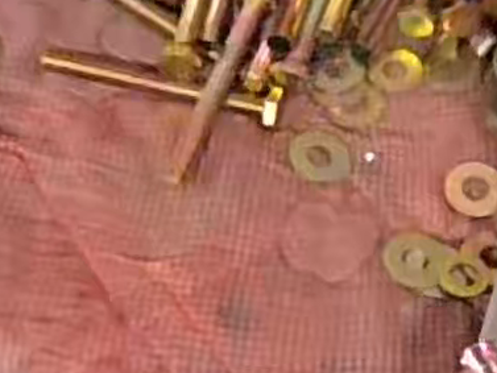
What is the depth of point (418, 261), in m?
0.329
